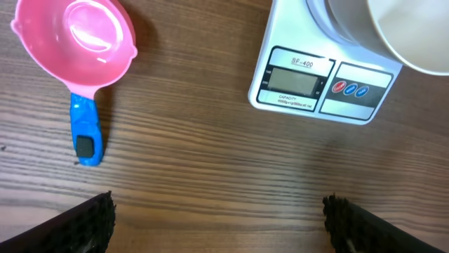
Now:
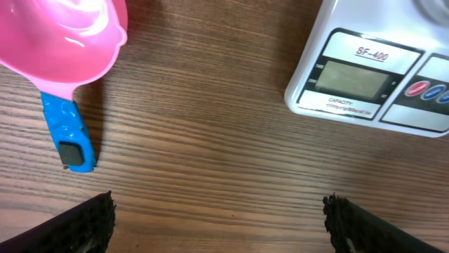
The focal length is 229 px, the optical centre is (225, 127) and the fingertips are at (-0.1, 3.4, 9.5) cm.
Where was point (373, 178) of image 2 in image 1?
[327, 164]
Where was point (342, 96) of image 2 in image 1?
[288, 94]
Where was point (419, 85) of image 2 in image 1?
[339, 84]
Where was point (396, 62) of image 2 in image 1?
[319, 68]
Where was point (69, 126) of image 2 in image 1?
[87, 122]
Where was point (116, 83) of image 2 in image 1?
[123, 90]
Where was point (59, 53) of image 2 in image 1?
[85, 67]
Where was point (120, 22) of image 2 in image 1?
[132, 42]
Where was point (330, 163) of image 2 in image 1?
[291, 152]
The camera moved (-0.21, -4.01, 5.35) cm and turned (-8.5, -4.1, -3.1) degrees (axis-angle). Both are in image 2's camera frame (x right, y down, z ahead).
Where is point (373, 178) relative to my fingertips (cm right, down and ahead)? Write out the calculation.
Same point in image 1: (327, 164)
Lens distortion: small
Corrected for the turn = (327, 164) rotated by (8.5, 4.1, 3.1) degrees = (344, 136)
Parallax in y = 136 - 178 = -42 px
Pixels from centre = 136 - 127 = 9 px
Depth = (focal length * move down - pixels from centre * move ahead) / parallax = (229 * (-4.01) - 9 * 5.35) / (-42) = (-918.29 - 48.15) / (-42) = -966.44 / (-42) = 23.0 cm
Right of the camera ~ 15.1 cm
Down from the camera ~ 5.3 cm
From the fingertips = (right, down, depth) - fingertips = (15.1, 5.3, 23.0) - (-0.1, 3.4, 9.5) = (15.2, 1.9, 13.5) cm
Is that point where the fingertips would close? no
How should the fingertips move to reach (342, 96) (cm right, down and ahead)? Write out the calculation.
Same point in image 1: (288, 94)
Lens distortion: small
Corrected for the turn = (288, 94) rotated by (8.5, 4.1, 3.1) degrees = (311, 61)
Parallax in y = 61 - 96 = -35 px
Pixels from centre = 61 - 127 = -66 px
Depth = (focal length * move down - pixels from centre * move ahead) / parallax = (229 * (-4.01) - (-66) * 5.35) / (-35) = (-918.29 - (-353.1)) / (-35) = -565.19 / (-35) = 16.1 cm
Right of the camera ~ 8.4 cm
Down from the camera ~ -2.2 cm
From the fingertips = (right, down, depth) - fingertips = (8.4, -2.2, 16.1) - (-0.1, 3.4, 9.5) = (8.5, -5.6, 6.6) cm
Is that point where the fingertips would close? no
